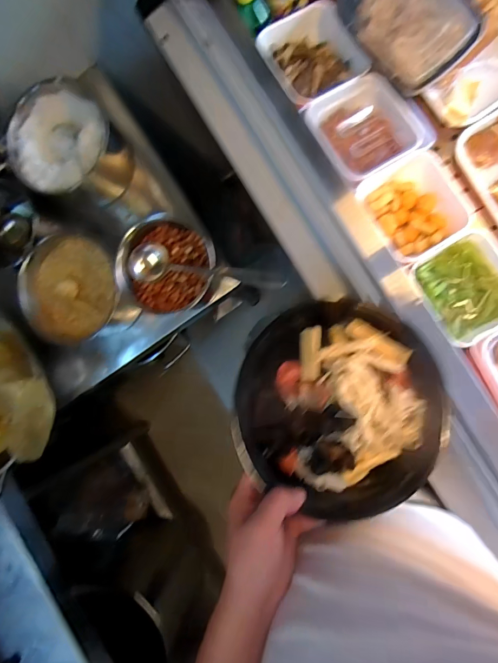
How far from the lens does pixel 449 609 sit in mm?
270

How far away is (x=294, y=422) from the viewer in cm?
41.5

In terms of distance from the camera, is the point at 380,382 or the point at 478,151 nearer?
the point at 380,382

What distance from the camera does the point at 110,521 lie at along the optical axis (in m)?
1.365

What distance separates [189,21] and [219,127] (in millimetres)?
171

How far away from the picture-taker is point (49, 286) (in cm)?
64.3

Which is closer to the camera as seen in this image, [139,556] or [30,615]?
[30,615]

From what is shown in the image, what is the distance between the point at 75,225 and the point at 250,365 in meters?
0.589

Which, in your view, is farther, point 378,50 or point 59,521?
point 59,521

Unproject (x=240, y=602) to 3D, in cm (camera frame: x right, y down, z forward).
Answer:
(-0.8, 25.4, 34.4)

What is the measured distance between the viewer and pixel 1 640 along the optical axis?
0.766m

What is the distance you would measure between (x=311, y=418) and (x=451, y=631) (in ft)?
0.675

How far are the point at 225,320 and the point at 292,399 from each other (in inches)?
40.30

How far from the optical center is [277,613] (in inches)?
13.90

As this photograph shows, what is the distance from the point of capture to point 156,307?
0.599m

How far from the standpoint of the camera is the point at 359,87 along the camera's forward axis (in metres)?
0.614

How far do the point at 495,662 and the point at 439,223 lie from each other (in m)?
0.569

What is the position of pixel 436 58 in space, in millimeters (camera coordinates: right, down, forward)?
(288, -419, 566)

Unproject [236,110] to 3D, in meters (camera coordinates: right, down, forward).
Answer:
(-0.017, -0.318, 0.531)

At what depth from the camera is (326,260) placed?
0.505m

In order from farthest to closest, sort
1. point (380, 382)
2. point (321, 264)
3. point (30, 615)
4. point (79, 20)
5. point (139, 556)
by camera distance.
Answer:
1. point (139, 556)
2. point (30, 615)
3. point (79, 20)
4. point (321, 264)
5. point (380, 382)

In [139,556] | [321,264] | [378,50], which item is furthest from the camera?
[139,556]

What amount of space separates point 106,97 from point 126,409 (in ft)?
3.689
